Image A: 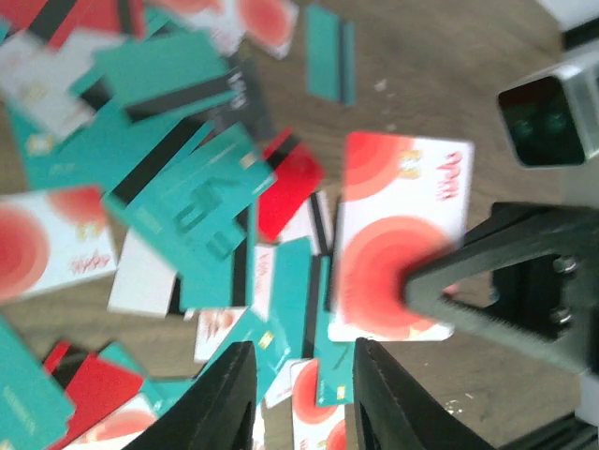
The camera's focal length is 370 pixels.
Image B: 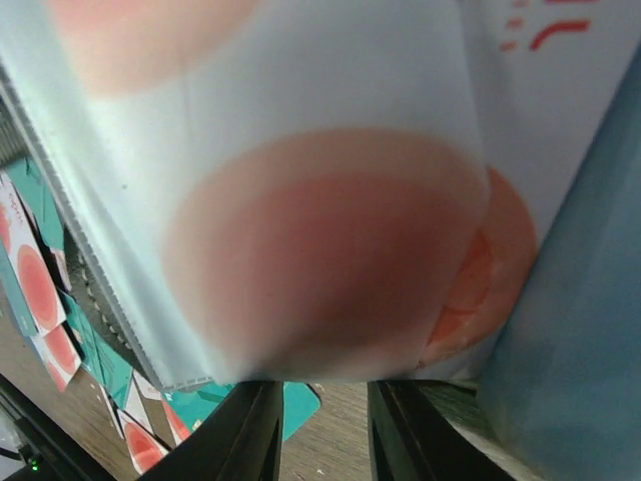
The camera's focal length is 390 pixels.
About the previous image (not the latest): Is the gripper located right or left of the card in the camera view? left
